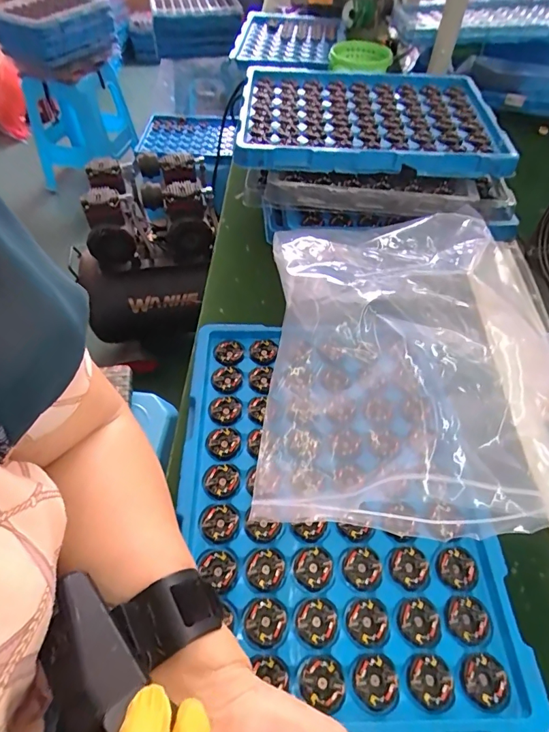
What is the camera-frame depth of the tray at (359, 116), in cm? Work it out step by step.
Edges: (235, 138), (517, 151)
Actual size across the view: about 44.0 cm
Size in pixels = sqrt((517 - 235)^2 + (151 - 138)^2) = 282 px
Focal length: about 430 px
Distance from the camera = focal length * actual size / size in pixels = 430 * 44.0 / 282 = 67.1 cm
